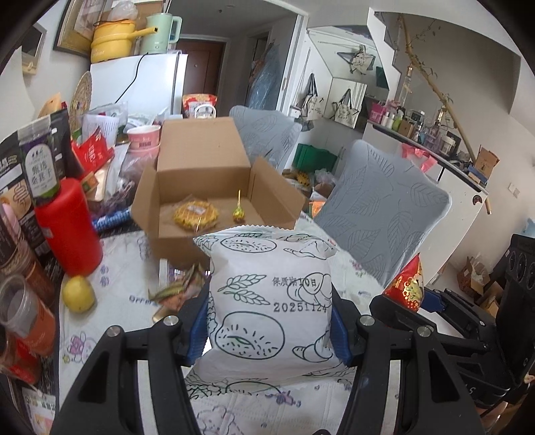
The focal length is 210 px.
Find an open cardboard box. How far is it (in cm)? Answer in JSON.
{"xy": [204, 174], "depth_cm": 45.5}
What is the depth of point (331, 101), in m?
2.006
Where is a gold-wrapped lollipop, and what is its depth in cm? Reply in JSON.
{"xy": [238, 212], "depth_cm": 43.2}
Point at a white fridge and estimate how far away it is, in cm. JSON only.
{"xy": [140, 80], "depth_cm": 64.0}
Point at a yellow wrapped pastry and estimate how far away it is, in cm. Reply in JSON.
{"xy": [196, 214], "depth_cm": 39.1}
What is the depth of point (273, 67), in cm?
170.6
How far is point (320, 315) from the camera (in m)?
0.080
